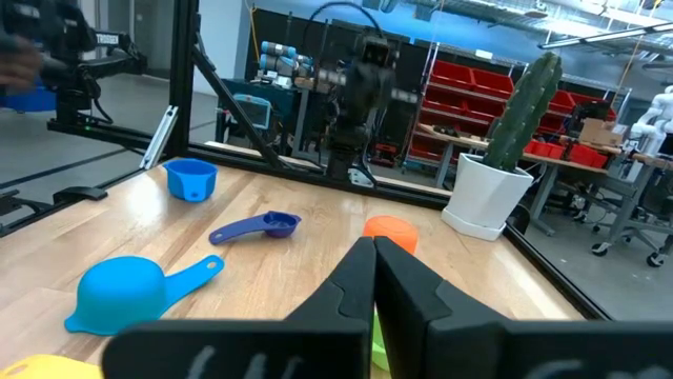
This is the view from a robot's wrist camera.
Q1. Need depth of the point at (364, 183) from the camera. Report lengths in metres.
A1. Approx. 0.755 metres.

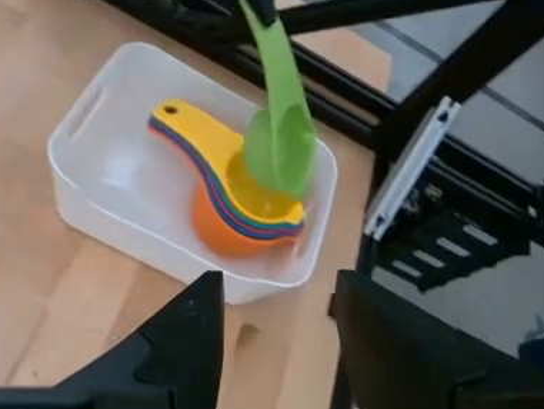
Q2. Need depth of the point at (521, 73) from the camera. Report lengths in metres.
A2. Approx. 2.590 metres.

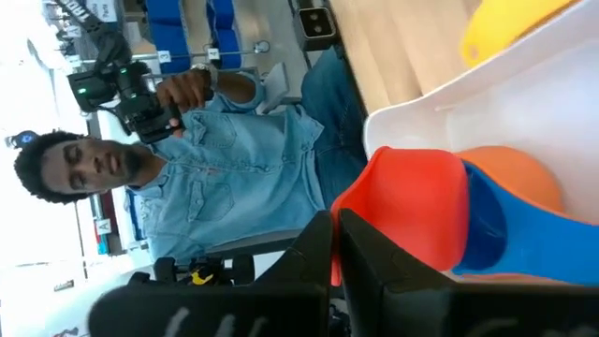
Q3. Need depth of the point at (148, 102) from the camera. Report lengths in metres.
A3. Approx. 0.562 metres.

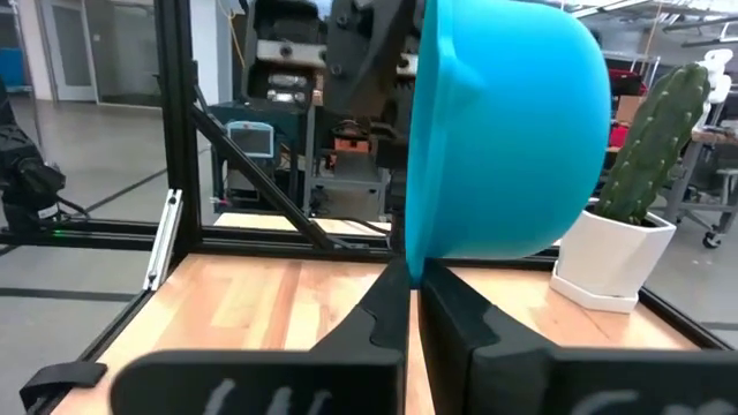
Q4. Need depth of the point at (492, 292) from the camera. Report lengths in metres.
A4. Approx. 0.558 metres.

